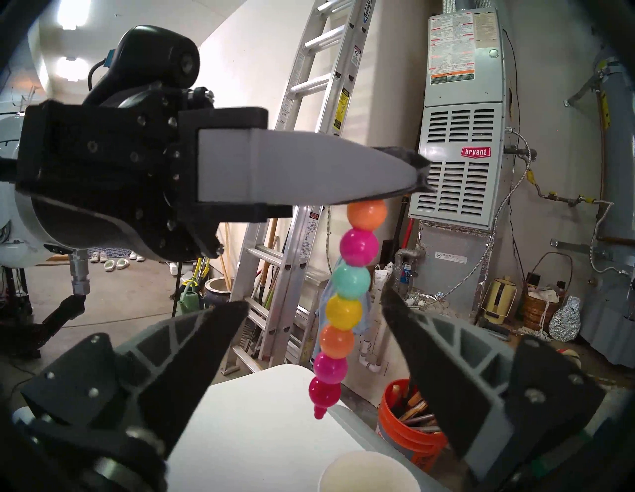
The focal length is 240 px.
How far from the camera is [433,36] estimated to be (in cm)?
96.6

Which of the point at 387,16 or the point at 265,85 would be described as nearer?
the point at 387,16

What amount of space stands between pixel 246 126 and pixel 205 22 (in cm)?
388.0

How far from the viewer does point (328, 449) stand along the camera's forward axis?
10.16 inches

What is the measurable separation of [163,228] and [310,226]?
0.996 m

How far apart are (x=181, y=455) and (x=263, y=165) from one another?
1.056ft

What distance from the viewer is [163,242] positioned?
3.83 inches

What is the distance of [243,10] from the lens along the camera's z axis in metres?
2.158

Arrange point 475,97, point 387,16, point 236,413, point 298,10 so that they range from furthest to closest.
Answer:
point 298,10 → point 387,16 → point 475,97 → point 236,413

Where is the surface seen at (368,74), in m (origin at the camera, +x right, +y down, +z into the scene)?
(0.294, -0.886, 1.197)

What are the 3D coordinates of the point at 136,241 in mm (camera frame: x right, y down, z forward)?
(-69, 0, 87)

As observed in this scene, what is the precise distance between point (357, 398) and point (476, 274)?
935 millimetres

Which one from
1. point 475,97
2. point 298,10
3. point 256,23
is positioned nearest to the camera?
point 475,97

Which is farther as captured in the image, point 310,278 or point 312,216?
point 310,278

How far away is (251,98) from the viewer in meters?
1.998

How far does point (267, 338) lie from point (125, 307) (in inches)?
65.06

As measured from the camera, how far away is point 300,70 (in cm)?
131.3

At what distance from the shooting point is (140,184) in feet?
0.275

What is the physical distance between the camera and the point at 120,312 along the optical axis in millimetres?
1801

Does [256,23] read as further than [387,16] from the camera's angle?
Yes

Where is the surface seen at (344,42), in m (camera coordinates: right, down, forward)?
(0.151, -0.947, 1.034)

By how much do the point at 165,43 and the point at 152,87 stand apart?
22 mm

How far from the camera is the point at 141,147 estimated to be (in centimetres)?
8.1
